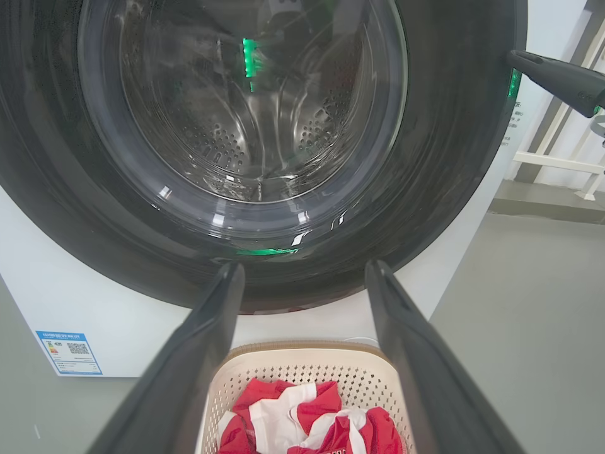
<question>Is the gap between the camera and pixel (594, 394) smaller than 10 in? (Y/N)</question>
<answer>N.</answer>
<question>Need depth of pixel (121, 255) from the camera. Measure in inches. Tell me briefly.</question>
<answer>Roughly 12.5 in.</answer>
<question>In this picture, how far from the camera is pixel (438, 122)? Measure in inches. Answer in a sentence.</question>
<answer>I'd say 10.7 in.</answer>
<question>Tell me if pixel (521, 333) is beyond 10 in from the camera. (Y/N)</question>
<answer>Y.</answer>
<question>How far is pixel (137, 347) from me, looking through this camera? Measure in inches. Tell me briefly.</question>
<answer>About 17.7 in.</answer>
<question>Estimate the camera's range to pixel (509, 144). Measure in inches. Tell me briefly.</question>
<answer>Approximately 12.5 in.</answer>
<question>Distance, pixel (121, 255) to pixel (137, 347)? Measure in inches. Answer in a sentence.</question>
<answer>The distance is about 8.0 in.</answer>
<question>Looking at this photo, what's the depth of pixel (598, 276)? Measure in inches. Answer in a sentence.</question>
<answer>It's about 37.3 in away.</answer>
